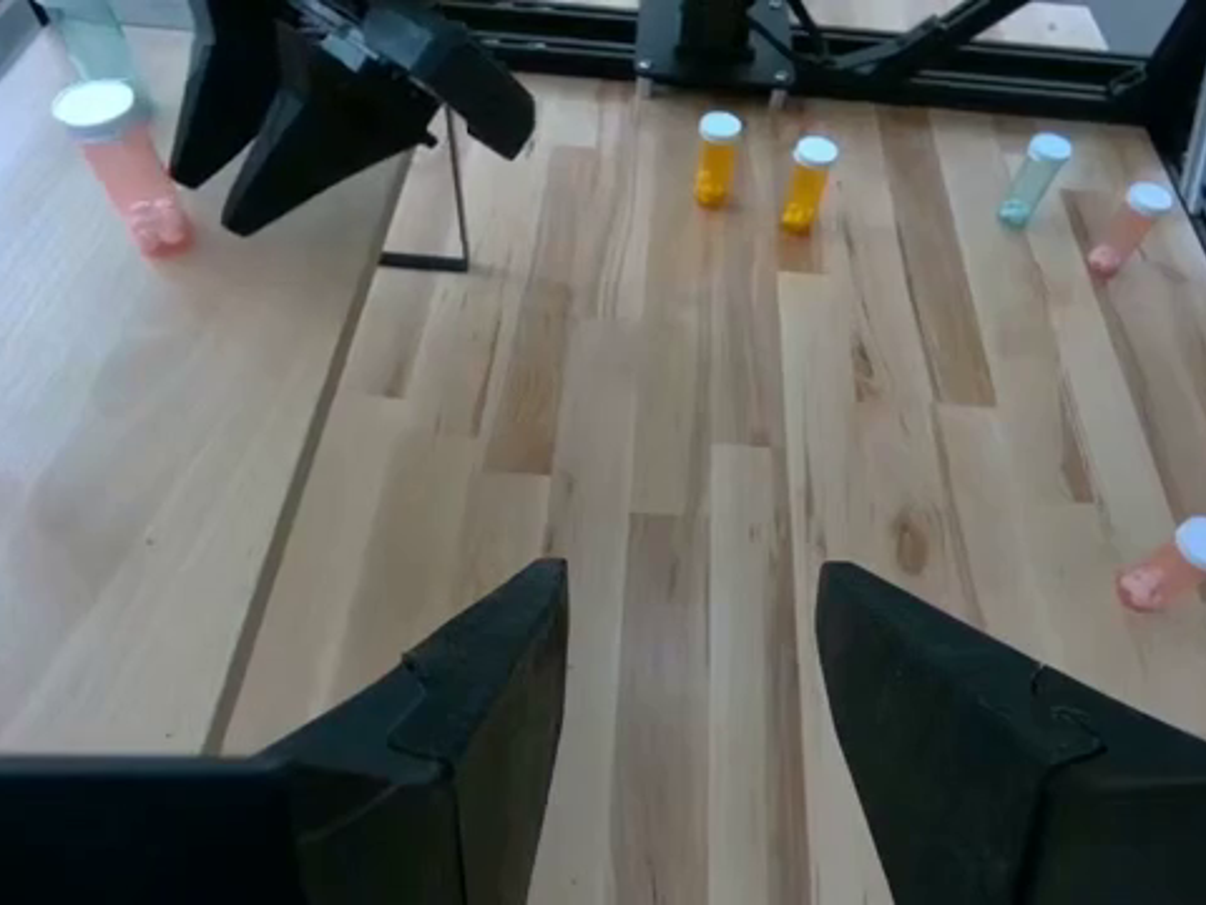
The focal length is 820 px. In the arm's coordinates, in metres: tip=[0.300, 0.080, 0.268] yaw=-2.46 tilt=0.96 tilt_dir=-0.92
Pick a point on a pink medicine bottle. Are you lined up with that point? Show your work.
Pink medicine bottle: at (1199, 551)
Where the gripper would land if lowered straight down: (630, 888)
Gap right in the picture ≈ 0.268 m
Gap up in the picture ≈ 0.137 m
Picture right, in the arm's axes = (cos(yaw), sin(yaw)) = (cos(-2.46), sin(-2.46)) = (-0.777, -0.630)
Picture up, in the arm's axes = (-sin(yaw), cos(yaw)) = (0.630, -0.777)
Move = gap right × picture right + gap up × picture up = 0.268 × (-0.777, -0.630) + 0.137 × (0.630, -0.777) = (-0.122, -0.275) m
New position = tip + move = (0.300, 0.080) + (-0.122, -0.275) = (0.178, -0.195) m
Length of the move = √((-0.122)² + (-0.275)²) = 0.301 m
Lined up (within 0.02 m)? 0.301 ≥ 0.02, so no
